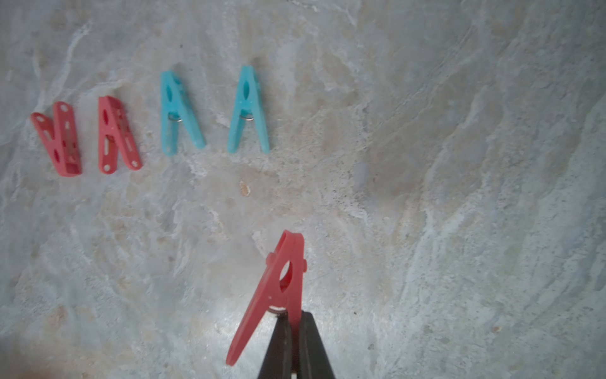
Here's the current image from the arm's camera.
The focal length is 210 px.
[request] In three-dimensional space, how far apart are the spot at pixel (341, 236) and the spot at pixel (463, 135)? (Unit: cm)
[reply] 10.2
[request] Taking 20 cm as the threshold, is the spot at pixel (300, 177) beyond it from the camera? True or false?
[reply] False
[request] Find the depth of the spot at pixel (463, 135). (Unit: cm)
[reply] 13.9
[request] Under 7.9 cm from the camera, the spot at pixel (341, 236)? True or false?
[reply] False
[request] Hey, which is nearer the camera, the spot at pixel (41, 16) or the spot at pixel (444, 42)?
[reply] spot at pixel (444, 42)
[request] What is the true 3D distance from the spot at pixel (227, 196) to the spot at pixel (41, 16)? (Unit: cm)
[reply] 21.8
